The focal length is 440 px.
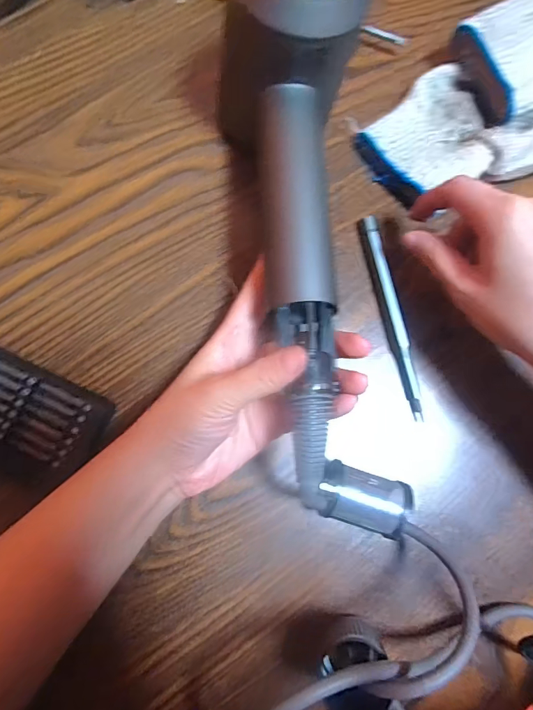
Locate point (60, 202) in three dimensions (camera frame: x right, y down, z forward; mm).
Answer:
(-133, -98, 283)

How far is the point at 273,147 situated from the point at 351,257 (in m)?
0.090

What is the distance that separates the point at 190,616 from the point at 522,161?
355mm

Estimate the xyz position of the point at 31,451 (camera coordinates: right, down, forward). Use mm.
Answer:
(-132, 54, 246)

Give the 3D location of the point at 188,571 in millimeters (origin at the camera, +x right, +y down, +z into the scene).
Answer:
(-46, 128, 259)

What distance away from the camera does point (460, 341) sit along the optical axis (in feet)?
0.965

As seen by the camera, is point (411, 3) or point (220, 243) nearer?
point (220, 243)

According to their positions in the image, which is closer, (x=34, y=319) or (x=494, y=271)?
(x=494, y=271)

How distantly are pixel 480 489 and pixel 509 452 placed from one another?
3.3cm

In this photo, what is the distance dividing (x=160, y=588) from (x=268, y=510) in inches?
2.99

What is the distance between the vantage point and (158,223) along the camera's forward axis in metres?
0.285

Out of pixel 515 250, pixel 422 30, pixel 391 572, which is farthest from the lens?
pixel 422 30

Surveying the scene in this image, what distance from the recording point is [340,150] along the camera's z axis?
1.015 feet

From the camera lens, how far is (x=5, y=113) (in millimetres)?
286

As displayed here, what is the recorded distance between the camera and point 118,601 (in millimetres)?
248

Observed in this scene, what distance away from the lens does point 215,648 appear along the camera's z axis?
0.834ft

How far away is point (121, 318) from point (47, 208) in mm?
87

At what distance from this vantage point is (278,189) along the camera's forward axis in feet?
0.776

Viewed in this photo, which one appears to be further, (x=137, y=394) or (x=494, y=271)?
(x=137, y=394)

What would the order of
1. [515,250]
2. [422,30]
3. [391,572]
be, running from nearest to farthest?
[515,250] → [391,572] → [422,30]

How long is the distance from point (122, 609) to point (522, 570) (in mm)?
243

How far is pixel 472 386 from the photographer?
29.1cm

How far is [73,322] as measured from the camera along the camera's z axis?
272mm
